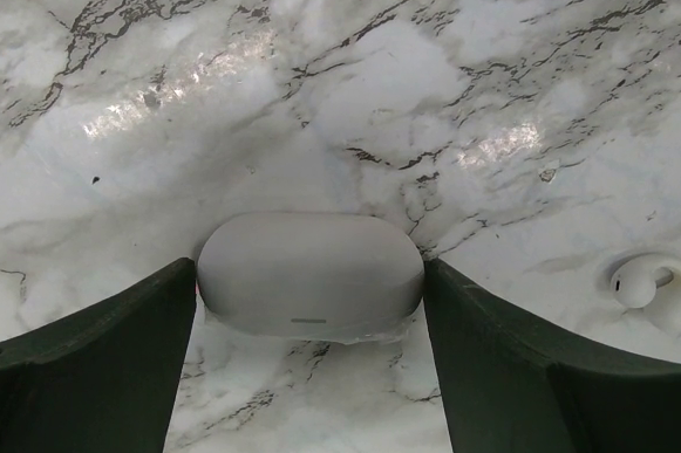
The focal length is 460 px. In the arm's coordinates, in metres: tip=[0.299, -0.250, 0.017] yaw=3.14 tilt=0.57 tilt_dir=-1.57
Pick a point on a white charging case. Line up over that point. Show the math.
White charging case: pixel (298, 275)
Where the gripper would land: (309, 268)
Gap right in the picture ~ -0.002 m
Gap up in the picture ~ 0.004 m
Picture right, in the arm's axes = (cos(yaw), sin(yaw)) = (cos(3.14), sin(3.14)) = (-1.000, 0.002)
Picture up, in the arm's axes = (-sin(yaw), cos(yaw)) = (-0.002, -1.000)
Move = gap right * picture right + gap up * picture up = -0.002 * (-1.000, 0.002) + 0.004 * (-0.002, -1.000) = (0.002, -0.004) m
Target = tip + move = (0.299, -0.250) + (0.002, -0.004) = (0.301, -0.254) m
Distance to move = sqrt(0.002**2 + (-0.004)**2) = 0.004 m
Lined up to begin with (within 0.02 m)? 0.004 < 0.02, so yes
